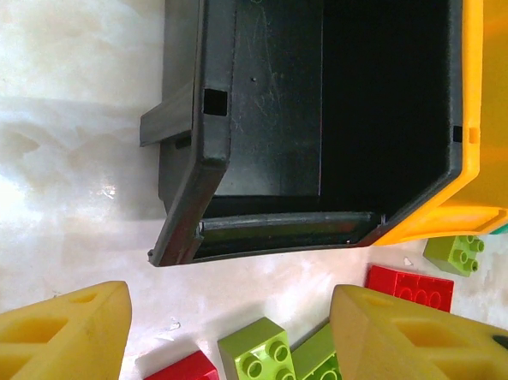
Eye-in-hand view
(1) Which way should I slide the picture under the crop box to centre the red lego near column 427, row 290, left or right?
A. right
B. left
Solution: B.
(2) Is the red lego near column 427, row 290 farther from the left or right edge of the photo?
A. right
B. left
Solution: B.
